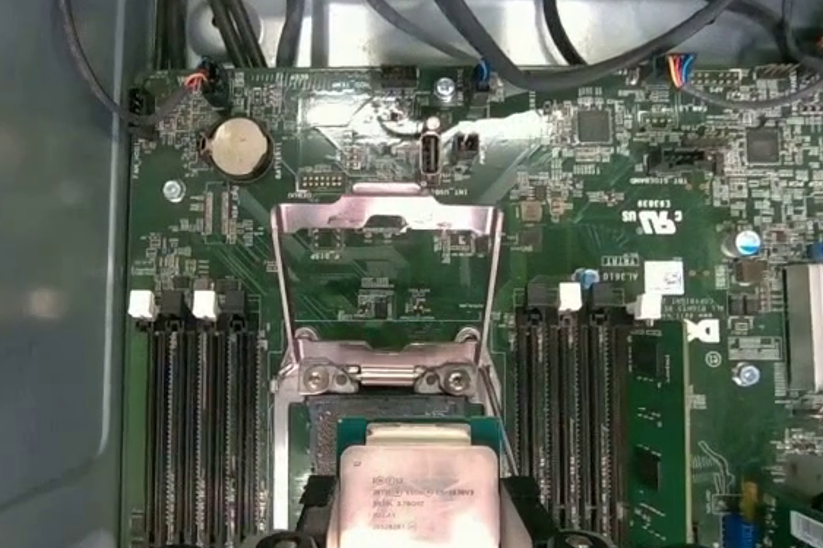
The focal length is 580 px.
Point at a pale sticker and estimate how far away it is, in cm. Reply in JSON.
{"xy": [662, 274], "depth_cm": 19.6}
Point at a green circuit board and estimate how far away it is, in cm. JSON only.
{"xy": [624, 180], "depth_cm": 19.9}
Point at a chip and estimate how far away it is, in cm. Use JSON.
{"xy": [595, 129], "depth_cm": 20.0}
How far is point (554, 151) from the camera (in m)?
0.20
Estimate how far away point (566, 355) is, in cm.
19.2
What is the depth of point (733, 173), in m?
0.20
